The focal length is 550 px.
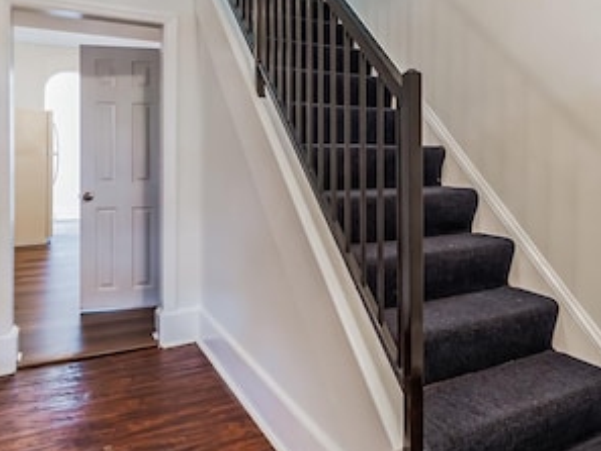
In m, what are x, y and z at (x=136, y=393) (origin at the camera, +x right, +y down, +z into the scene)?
(-0.78, 0.80, 3.00)

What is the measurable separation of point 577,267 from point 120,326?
120 inches

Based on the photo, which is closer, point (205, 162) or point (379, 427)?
point (379, 427)

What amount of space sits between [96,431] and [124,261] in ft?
6.42

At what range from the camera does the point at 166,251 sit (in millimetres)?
3589

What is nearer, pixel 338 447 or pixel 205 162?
pixel 338 447

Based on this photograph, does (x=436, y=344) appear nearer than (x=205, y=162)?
Yes

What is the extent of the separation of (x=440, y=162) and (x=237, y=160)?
1031 millimetres

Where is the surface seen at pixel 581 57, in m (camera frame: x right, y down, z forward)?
(1.09, -0.65, 1.93)

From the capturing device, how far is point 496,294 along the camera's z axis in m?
2.24

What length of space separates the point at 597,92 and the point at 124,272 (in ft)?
11.9

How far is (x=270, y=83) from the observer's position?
7.54 feet

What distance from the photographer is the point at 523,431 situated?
1.77 meters

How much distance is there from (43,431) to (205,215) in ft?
4.50

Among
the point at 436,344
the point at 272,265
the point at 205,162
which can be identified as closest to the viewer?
the point at 436,344

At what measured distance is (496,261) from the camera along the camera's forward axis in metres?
2.30

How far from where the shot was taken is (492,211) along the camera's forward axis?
8.00 ft

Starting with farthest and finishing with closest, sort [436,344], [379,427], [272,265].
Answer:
[272,265]
[436,344]
[379,427]

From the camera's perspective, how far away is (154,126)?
4361 millimetres

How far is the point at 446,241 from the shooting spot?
2.33 meters

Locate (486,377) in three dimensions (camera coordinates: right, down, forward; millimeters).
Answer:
(680, 537, 1990)

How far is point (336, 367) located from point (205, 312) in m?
1.81

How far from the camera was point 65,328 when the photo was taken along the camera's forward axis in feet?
13.3
